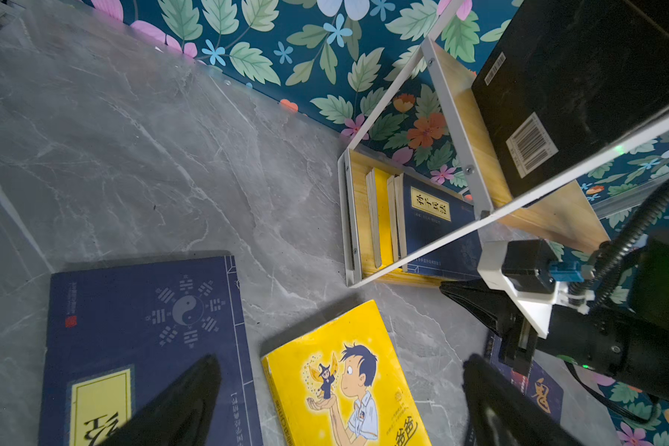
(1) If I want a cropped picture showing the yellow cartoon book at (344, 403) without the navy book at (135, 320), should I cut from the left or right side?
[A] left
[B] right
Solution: A
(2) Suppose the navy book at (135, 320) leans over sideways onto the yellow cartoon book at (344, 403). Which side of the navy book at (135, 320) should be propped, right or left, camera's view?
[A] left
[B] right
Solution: B
